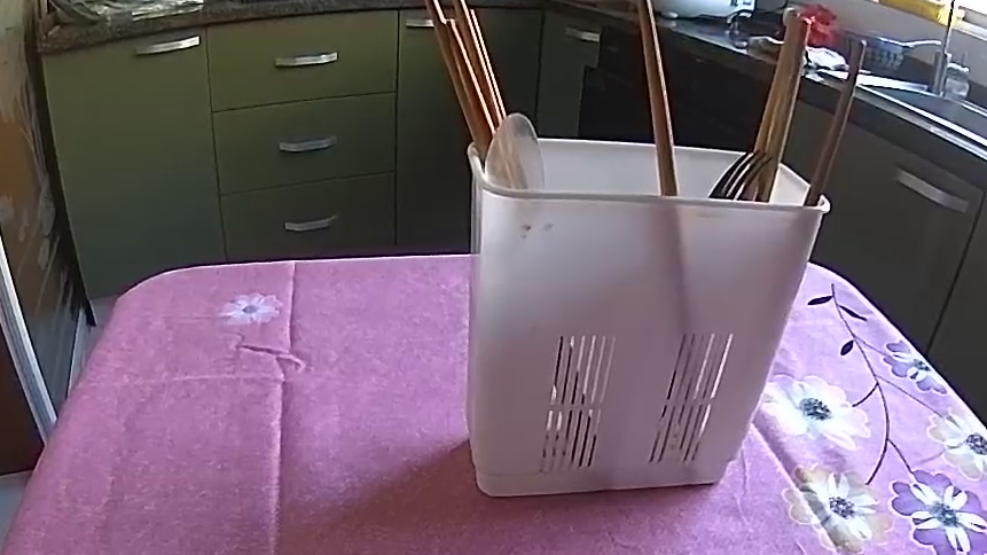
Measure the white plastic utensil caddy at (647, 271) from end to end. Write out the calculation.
Actual size ≈ 16.3 cm
Edges: (646, 487), (649, 146)
Size in pixels = √((649 − 646)² + (487 − 146)²) = 341 px
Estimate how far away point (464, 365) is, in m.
0.427
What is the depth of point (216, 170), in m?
1.618
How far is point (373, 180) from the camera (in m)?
1.809
